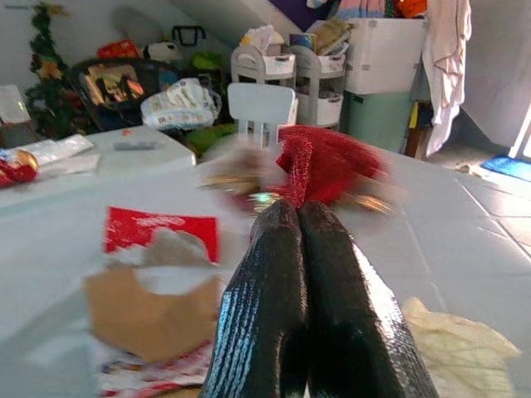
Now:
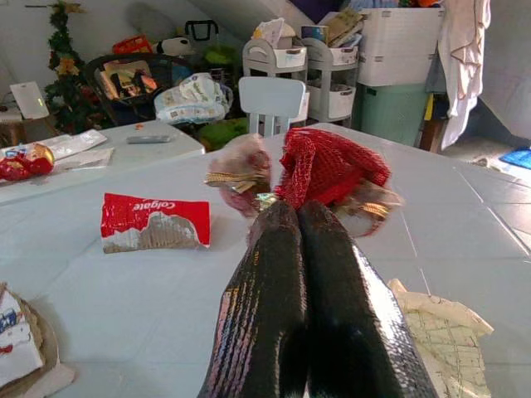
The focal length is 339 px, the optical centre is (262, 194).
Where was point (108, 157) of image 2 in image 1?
[95, 164]
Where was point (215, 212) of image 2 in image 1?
[222, 228]
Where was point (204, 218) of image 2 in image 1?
[212, 234]
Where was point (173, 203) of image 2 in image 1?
[180, 219]
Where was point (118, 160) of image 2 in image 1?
[105, 167]
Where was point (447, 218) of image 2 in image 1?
[451, 230]
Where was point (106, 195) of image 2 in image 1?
[108, 208]
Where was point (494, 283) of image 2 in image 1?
[506, 298]
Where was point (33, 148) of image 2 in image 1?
[15, 154]
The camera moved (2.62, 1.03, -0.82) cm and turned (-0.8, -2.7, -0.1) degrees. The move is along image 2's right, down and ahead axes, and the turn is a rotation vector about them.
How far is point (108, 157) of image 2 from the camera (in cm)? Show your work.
Same point in image 1: (95, 164)
Lens distortion: small
Without the rotation = (95, 164) rotated by (0.8, 2.7, 0.1) degrees = (114, 160)
Shift in x = 114 - 108 = 6 px, too small to triangulate
Estimated depth ≈ 119.5 cm
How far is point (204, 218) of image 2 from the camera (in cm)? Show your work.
Same point in image 1: (212, 234)
Lens distortion: small
Without the rotation = (212, 234) rotated by (0.8, 2.7, 0.1) degrees = (228, 229)
Shift in x = 228 - 204 = 24 px
Pixels from centre = 228 - 262 = -34 px
Depth = (focal length * move right - pixels from centre * move ahead) / shift = (339 * 2.62 - (-34) * (-0.82)) / 24 = (888.18 - 27.88) / 24 = 860.3 / 24 = 35.8 cm
